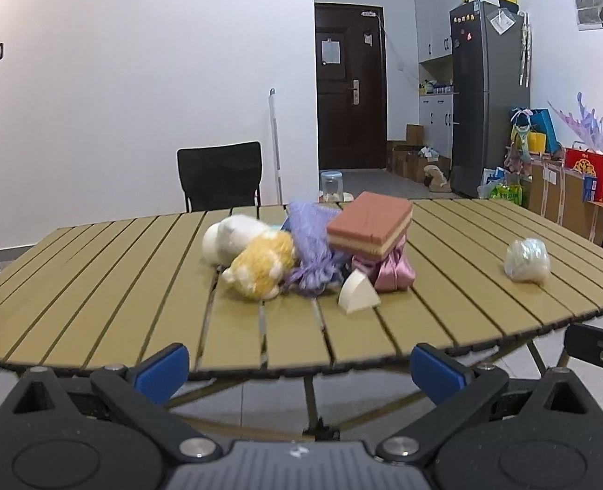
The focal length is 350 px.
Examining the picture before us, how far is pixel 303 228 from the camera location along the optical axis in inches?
16.35

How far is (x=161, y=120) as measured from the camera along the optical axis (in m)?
1.753

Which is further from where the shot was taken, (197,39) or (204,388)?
(197,39)

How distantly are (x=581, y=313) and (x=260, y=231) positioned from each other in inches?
16.40

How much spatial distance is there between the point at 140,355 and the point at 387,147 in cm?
434.3

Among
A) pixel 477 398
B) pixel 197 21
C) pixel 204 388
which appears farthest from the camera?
pixel 197 21

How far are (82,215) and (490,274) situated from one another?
2185 millimetres

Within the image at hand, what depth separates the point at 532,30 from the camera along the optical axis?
6.881 feet

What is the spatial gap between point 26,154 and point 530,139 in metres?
3.543

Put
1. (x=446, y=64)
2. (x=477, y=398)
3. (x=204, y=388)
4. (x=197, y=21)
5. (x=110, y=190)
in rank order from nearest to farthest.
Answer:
(x=477, y=398) → (x=204, y=388) → (x=197, y=21) → (x=110, y=190) → (x=446, y=64)

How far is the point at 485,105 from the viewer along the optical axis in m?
2.392

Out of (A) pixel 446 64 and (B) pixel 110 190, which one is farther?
(A) pixel 446 64

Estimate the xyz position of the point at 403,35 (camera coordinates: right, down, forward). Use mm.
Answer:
(1290, -2693, 3736)

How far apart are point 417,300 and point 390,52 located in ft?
14.303

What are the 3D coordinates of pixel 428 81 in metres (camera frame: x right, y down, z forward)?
(1.605, -2.089, 3.864)

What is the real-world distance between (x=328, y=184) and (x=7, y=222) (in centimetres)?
224.0

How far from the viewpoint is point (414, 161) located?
365.6 centimetres

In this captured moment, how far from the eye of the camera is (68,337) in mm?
318

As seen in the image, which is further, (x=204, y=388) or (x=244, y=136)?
(x=244, y=136)

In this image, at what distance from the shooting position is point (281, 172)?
193.8 cm

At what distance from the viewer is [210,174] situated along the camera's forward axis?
142.5cm

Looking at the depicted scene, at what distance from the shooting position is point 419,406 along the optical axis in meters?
0.811

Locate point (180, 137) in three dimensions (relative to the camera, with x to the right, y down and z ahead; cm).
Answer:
(-67.2, -60.3, 180.1)
